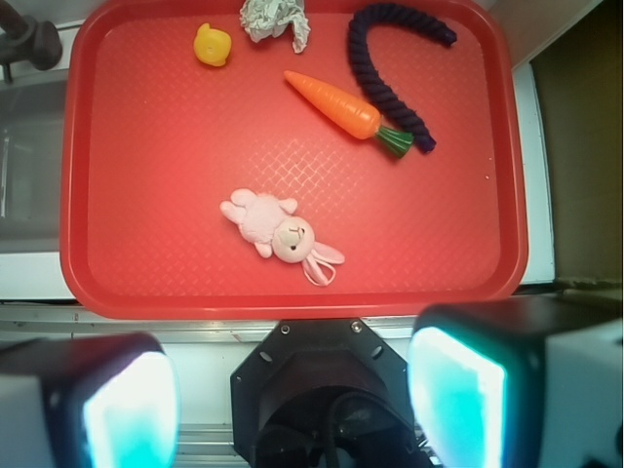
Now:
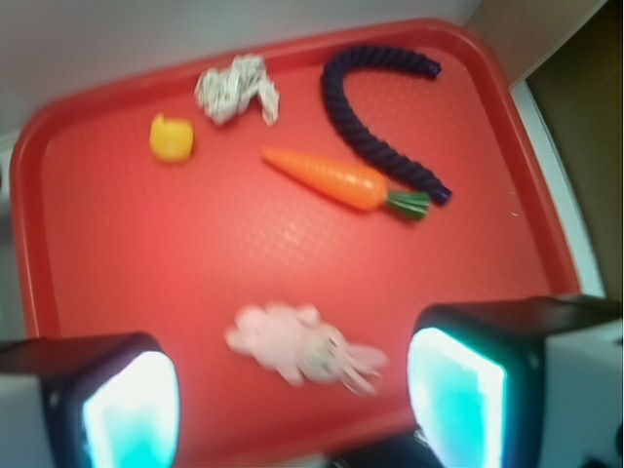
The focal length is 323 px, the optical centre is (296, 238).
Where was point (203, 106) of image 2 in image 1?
[244, 24]
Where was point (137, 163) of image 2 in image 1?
[180, 60]
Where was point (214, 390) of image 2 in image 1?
[201, 253]
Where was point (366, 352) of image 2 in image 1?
[328, 250]
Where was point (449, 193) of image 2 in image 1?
[434, 144]
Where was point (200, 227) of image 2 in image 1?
[219, 123]
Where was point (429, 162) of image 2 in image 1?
[424, 114]
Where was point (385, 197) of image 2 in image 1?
[376, 130]
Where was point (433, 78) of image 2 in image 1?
[448, 46]
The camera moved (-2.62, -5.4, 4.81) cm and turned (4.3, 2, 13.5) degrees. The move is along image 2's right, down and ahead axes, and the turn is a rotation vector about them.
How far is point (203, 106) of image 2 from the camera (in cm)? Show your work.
Match in image 1: (244, 24)
Lens distortion: too large to triangulate
Depth ≈ 25.2 cm
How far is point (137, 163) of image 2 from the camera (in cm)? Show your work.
Match in image 1: (180, 60)
Lens distortion: too large to triangulate
Depth ≈ 25.1 cm
